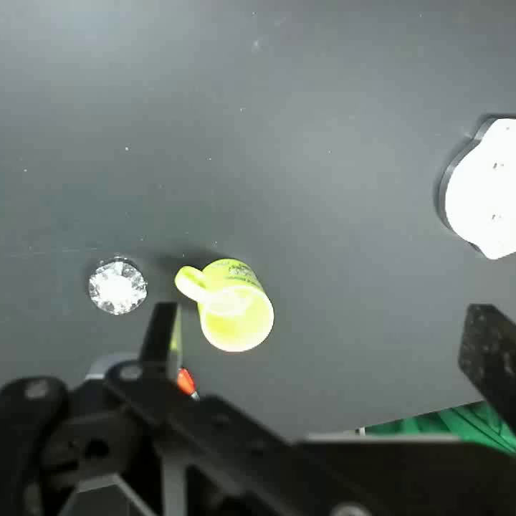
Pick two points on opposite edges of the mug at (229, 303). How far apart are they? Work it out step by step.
Actual size ≈ 12.1 cm
Opposite edges: (207, 264), (254, 347)
Size in the image = sqrt((254 - 207)^2 + (347 - 264)^2) = 95 px
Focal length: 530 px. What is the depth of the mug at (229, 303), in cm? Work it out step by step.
Distance from the camera = focal length * actual size / size in the image = 530 * 12.1 / 95 = 67.5 cm
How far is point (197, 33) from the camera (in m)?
0.591
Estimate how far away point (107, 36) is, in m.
0.578
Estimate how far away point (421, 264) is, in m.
0.745
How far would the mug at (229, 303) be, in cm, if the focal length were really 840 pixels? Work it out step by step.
Distance from the camera = focal length * actual size / size in the image = 840 * 12.1 / 95 = 107.0 cm
